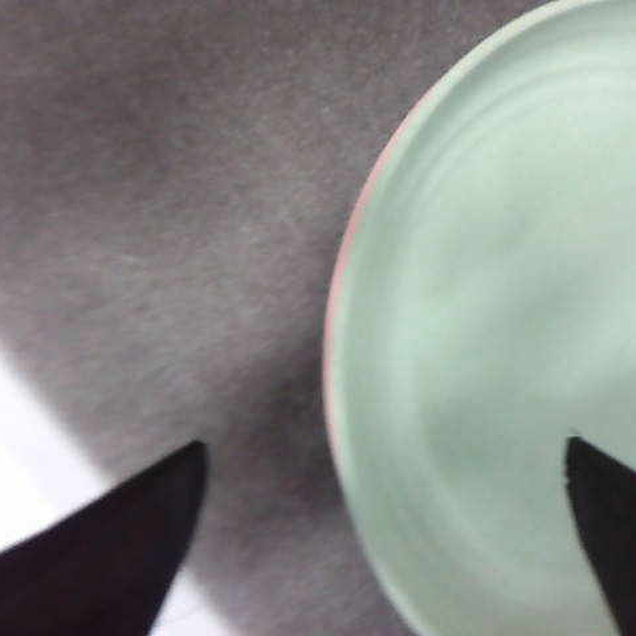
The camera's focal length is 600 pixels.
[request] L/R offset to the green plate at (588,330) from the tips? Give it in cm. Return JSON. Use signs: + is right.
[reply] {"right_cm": 6.6}
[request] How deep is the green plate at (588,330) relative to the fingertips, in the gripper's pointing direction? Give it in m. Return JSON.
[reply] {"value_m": 0.078}
